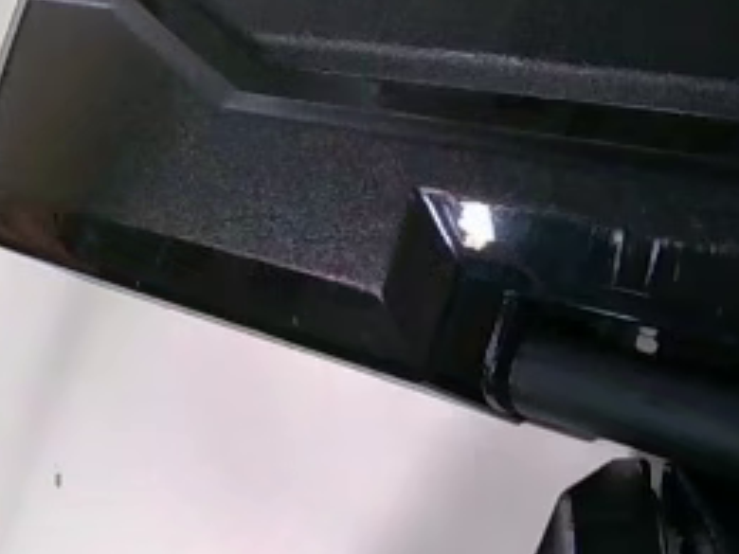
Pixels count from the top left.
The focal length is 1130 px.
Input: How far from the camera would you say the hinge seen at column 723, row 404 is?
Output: Around 0.070m.
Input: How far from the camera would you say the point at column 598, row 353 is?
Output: Around 0.077m.
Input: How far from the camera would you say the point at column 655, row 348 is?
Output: Around 0.074m.
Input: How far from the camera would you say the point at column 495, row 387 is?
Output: Around 0.080m.
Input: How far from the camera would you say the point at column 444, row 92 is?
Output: Around 0.089m.
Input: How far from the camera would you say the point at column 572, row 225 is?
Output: Around 0.078m.
